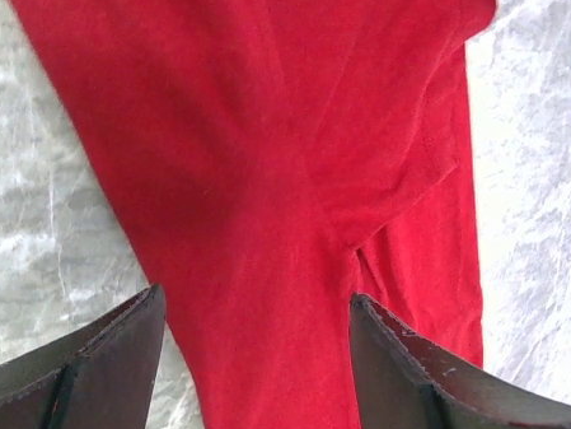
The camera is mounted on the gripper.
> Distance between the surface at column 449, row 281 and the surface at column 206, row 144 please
23.0 centimeters.
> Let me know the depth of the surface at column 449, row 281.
36.8 centimeters.
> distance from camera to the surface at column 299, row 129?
24.7 centimeters.
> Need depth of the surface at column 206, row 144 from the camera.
22.0 centimeters.
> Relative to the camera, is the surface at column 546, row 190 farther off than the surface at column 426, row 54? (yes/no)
Yes.
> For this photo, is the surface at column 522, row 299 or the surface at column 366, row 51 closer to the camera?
The surface at column 366, row 51.
